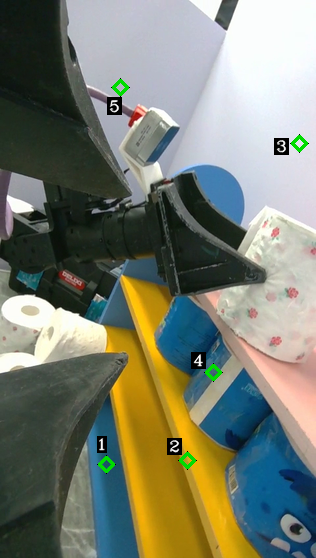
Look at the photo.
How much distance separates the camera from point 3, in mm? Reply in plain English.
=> 570 millimetres or so.
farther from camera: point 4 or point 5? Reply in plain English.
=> It's point 5.
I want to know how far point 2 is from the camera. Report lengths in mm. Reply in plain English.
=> That's 291 millimetres.
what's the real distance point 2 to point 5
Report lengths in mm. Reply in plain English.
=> My estimate is 922 millimetres.
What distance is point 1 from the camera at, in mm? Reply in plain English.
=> Depth: 517 millimetres.
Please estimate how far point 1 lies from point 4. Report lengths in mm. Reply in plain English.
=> They're about 343 millimetres apart.
